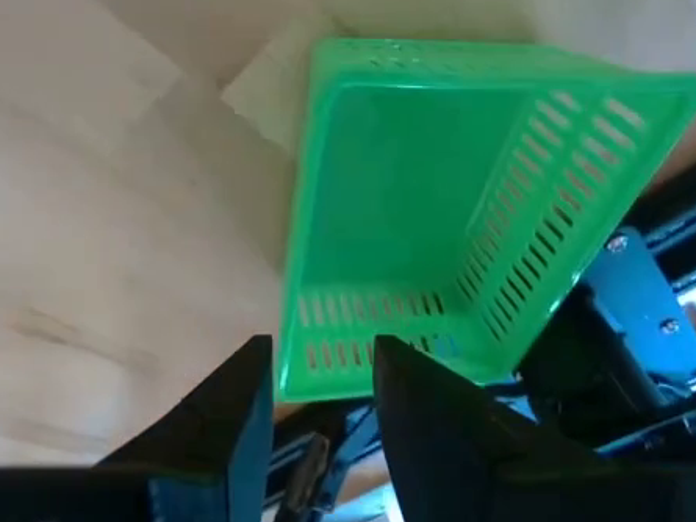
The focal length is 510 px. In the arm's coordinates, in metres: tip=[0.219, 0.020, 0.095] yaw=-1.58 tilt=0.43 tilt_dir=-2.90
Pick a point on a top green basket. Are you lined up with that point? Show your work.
Top green basket: pixel (488, 146)
Going straight down, the gripper lands at: (277, 110)
Error right in the picture ≈ 0.086 m
Error up in the picture ≈ -0.020 m
Picture right, in the arm's axes = (cos(yaw), sin(yaw)) = (cos(-1.58), sin(-1.58)) = (-0.009, -1.000)
Picture up, in the arm's axes = (-sin(yaw), cos(yaw)) = (1.000, -0.009)
Move = error right * picture right + error up * picture up = 0.086 * (-0.009, -1.000) + (-0.020) * (1.000, -0.009) = (-0.021, -0.086) m
Goal = tip + move = (0.219, 0.020) + (-0.021, -0.086) = (0.198, -0.066) m
Length of the move = sqrt((-0.021)^2 + (-0.086)^2) = 0.089 m
Lined up (within 0.02 m)? 0.089 >= 0.02, so no
